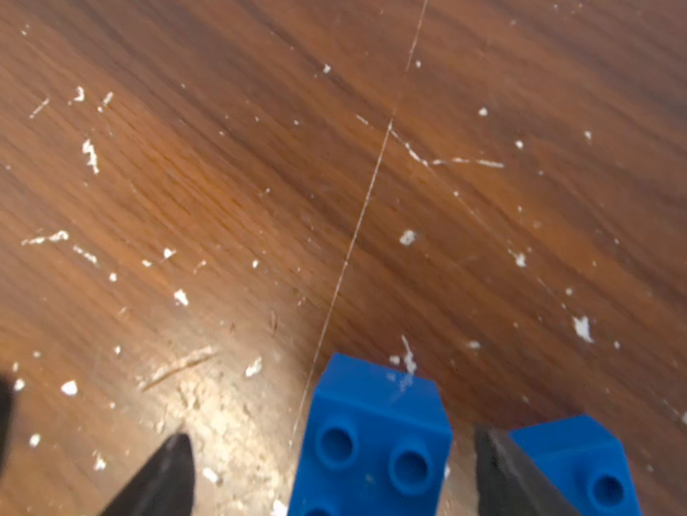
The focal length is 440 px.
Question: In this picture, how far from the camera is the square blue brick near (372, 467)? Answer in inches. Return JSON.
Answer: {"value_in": 3.9}

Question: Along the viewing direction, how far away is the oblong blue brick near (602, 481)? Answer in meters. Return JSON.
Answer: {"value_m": 0.117}

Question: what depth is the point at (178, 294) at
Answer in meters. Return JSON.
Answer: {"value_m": 0.142}

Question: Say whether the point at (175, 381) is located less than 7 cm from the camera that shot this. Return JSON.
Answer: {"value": false}

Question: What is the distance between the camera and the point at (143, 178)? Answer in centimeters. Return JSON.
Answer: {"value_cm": 14.3}

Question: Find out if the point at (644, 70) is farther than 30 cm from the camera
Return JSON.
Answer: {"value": false}

